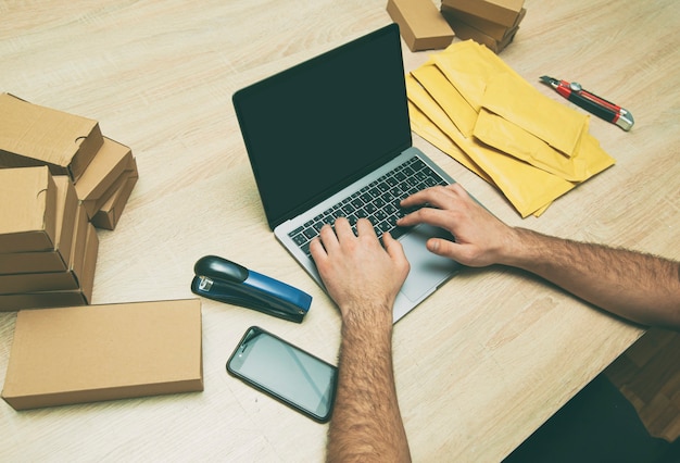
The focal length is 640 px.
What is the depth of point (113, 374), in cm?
67.8
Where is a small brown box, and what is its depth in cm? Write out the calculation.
Pixel: (481, 23)
Endpoints: (441, 13), (516, 29)
Span in the image = √((516 − 441)² + (29 − 13)²) = 77 px
True span ≈ 13.0 cm
Distance = focal length × true span / span in the image = 640 × 13.0 / 77 = 108.1 cm
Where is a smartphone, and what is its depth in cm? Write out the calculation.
Pixel: (285, 373)
Endpoints: (238, 345), (332, 401)
Span in the image = √((332 − 238)² + (401 − 345)²) = 109 px
True span ≈ 12.5 cm
Distance = focal length × true span / span in the image = 640 × 12.5 / 109 = 73.4 cm
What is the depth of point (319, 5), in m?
1.12
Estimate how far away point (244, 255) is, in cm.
81.1
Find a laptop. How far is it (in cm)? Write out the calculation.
Pixel: (341, 154)
Endpoints: (300, 65), (413, 307)
Span in the image = √((413 − 300)² + (307 − 65)²) = 267 px
True span ≈ 34.3 cm
Distance = focal length × true span / span in the image = 640 × 34.3 / 267 = 82.2 cm
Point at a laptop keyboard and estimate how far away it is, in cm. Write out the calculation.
Pixel: (374, 202)
Endpoints: (294, 241), (436, 173)
Span in the image = √((436 − 294)² + (241 − 173)²) = 157 px
True span ≈ 21.1 cm
Distance = focal length × true span / span in the image = 640 × 21.1 / 157 = 86.0 cm
